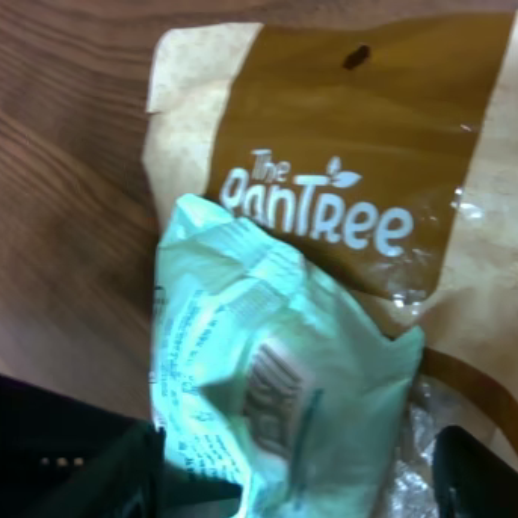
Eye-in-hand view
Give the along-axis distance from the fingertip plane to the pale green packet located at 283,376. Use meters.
0.017 meters.
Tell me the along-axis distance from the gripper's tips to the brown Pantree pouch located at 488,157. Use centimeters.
2.9 centimeters from the fingertips.
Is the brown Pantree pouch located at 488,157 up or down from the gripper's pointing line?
Shift up.
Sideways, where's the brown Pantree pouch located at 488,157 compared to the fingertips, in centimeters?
It comes to 3.6 centimeters to the right.
